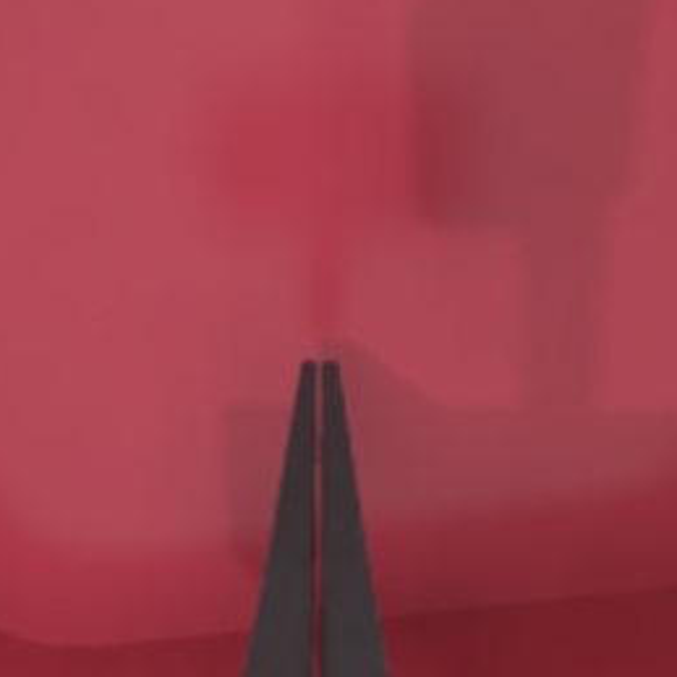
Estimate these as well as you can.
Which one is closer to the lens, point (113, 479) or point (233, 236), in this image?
point (233, 236)
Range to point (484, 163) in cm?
13.0cm
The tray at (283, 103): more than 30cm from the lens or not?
no
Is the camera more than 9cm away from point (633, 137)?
yes
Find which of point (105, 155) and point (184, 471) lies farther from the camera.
point (184, 471)
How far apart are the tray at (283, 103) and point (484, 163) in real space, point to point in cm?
3.8cm
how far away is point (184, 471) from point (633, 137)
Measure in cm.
12.0cm
